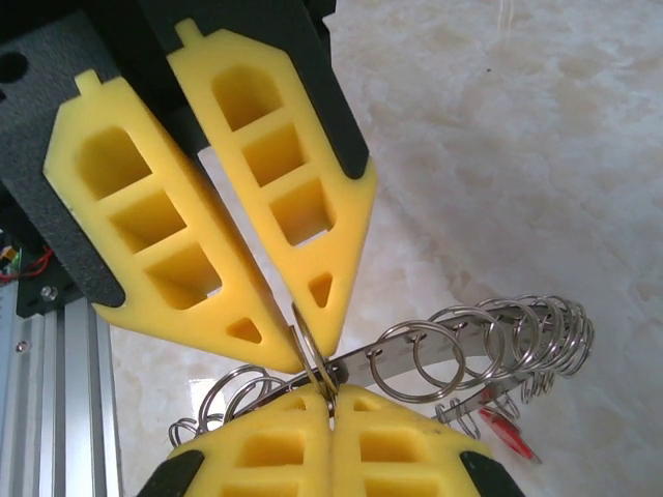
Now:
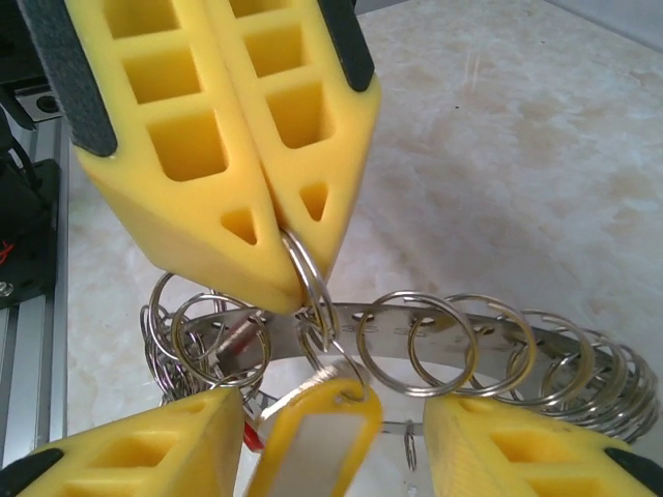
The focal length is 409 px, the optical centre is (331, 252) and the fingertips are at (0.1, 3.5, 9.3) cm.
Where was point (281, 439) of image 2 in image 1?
out of view
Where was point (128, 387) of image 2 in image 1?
[170, 387]
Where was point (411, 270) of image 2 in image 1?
[443, 259]
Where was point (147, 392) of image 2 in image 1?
[188, 391]
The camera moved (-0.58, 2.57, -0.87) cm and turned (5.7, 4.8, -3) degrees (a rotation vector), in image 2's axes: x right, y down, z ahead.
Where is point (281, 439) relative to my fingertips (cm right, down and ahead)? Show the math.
Match in image 1: out of view, so can't triangulate
Estimated depth ≈ 8.0 cm
Right of the camera = (x − centre x) × depth / focal length = (281 − 331) × 8.0 / 409 = -1.0 cm
Down from the camera = (y − centre y) × depth / focal length = (439 − 252) × 8.0 / 409 = 3.7 cm
Offset = (right, down, depth) − fingertips = (-1.0, 3.7, 8.0) − (0.1, 3.5, 9.3) = (-1.1, 0.2, -1.3) cm
Would the fingertips close on that exact spot? yes
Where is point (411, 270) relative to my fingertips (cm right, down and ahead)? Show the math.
Match in image 1: (443, 259)
Lens distortion: small
With the camera's turn undone = (443, 259) rotated by (-5.7, -4.8, 3) degrees = (406, 304)
Parallax in y = 304 − 270 = 34 px
Pixels from centre = 304 − 252 = 52 px
Depth = (focal length × move down − pixels from centre × move ahead) / parallax = (409 × 2.57 − 52 × (-0.87)) / 34 = (1051.13 − (-45.24)) / 34 = 1096.37 / 34 = 32.2 cm
Right of the camera = (x − centre x) × depth / focal length = (411 − 331) × 32.2 / 409 = 6.3 cm
Down from the camera = (y − centre y) × depth / focal length = (270 − 252) × 32.2 / 409 = 1.4 cm
Offset = (right, down, depth) − fingertips = (6.3, 1.4, 32.2) − (0.1, 3.5, 9.3) = (6.2, -2.1, 22.9) cm
Would the fingertips close on that exact spot? no
